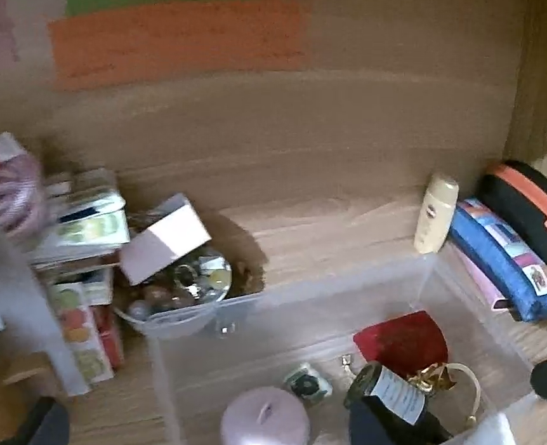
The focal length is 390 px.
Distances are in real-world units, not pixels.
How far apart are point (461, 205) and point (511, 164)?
103mm

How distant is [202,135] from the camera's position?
0.988ft

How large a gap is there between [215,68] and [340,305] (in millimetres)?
232

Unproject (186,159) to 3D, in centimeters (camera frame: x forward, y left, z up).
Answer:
(30.6, 6.8, 5.1)

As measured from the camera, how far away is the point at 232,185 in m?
0.34

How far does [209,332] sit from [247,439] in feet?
0.31

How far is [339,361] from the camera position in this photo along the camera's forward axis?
336mm

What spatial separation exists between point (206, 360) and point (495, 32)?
0.47 metres

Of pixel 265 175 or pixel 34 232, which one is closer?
pixel 34 232

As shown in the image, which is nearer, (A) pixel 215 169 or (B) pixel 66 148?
(B) pixel 66 148

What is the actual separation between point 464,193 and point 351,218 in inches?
7.13

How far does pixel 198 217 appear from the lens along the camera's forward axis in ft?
1.10

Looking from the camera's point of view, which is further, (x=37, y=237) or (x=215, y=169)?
(x=215, y=169)

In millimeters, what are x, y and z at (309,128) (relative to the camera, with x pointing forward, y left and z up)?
(339, -33, 83)

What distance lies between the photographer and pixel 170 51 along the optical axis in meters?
0.26

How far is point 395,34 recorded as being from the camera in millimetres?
322

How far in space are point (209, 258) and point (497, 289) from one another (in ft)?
1.04

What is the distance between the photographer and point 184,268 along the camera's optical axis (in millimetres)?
325

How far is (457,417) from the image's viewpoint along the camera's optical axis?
0.951 feet

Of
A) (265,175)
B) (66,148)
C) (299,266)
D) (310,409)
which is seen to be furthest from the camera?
(299,266)

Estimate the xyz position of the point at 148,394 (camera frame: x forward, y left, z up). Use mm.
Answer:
(295, 104, -144)

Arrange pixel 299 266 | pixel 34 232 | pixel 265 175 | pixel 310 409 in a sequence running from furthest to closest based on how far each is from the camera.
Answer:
pixel 299 266
pixel 265 175
pixel 310 409
pixel 34 232

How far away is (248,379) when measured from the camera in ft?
1.03
